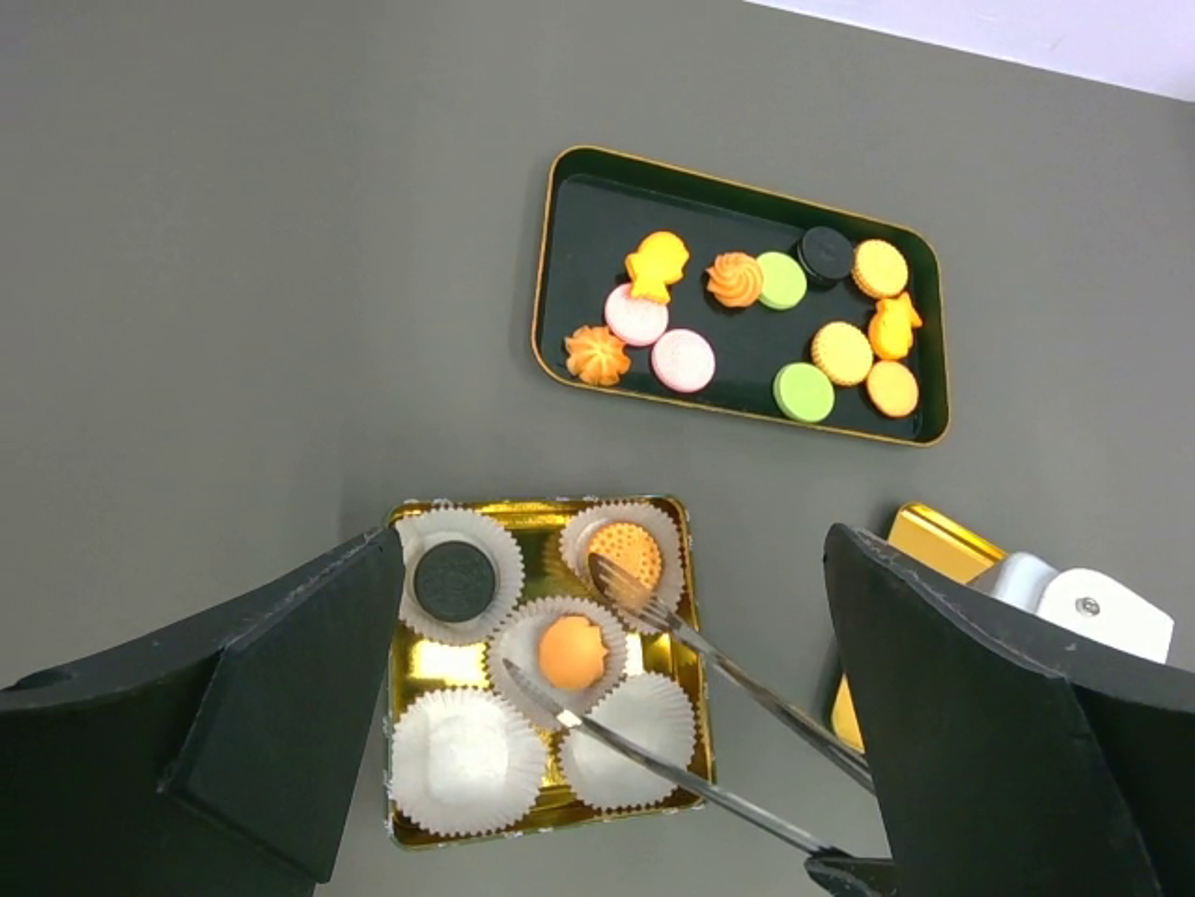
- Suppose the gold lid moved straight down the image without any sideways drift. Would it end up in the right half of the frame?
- Yes.
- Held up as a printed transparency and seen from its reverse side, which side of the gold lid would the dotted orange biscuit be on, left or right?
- Right.
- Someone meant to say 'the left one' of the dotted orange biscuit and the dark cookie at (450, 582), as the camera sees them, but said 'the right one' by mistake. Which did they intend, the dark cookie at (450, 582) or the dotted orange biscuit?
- The dark cookie.
